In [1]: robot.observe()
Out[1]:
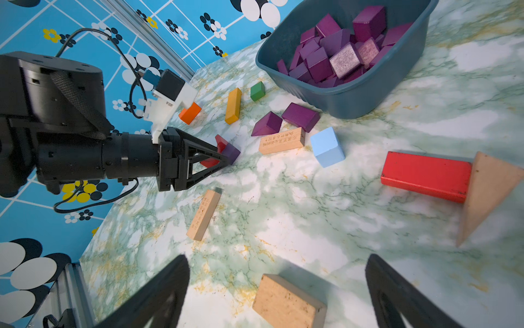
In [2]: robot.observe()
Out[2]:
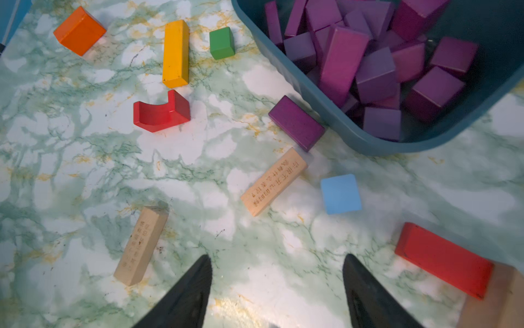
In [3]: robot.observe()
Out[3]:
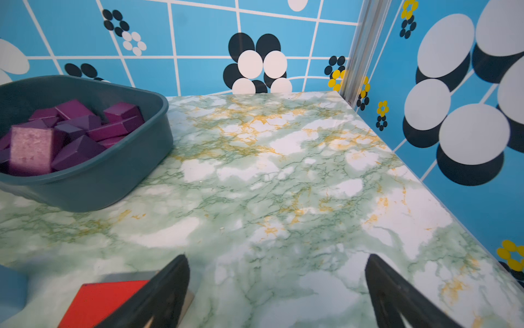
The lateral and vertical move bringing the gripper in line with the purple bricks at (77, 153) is 20.7 cm left and 0.8 cm up.
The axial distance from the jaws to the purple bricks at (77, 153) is 11.0 cm.
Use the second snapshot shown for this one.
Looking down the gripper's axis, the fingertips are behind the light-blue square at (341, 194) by 7.0 cm.
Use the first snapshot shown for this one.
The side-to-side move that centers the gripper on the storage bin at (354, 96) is 8.7 cm right.
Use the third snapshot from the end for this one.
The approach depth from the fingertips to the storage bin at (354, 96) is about 14.4 cm.
